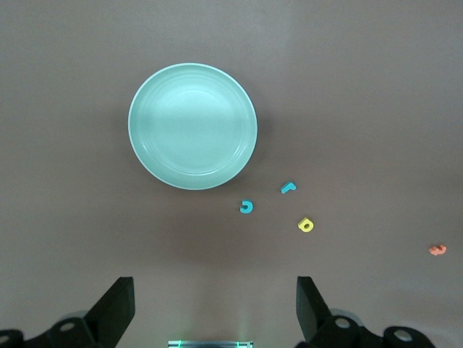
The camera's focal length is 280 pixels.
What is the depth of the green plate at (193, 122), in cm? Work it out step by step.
Physical size ≈ 19.6 cm
Edge pixels: (128, 126), (256, 126)
Size in pixels = 256 − 128 = 128 px
Depth = focal length × physical size / size in pixels = 280 × 19.6 / 128 = 42.9 cm
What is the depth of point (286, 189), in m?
0.502
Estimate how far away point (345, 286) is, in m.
0.602
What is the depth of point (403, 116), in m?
0.471
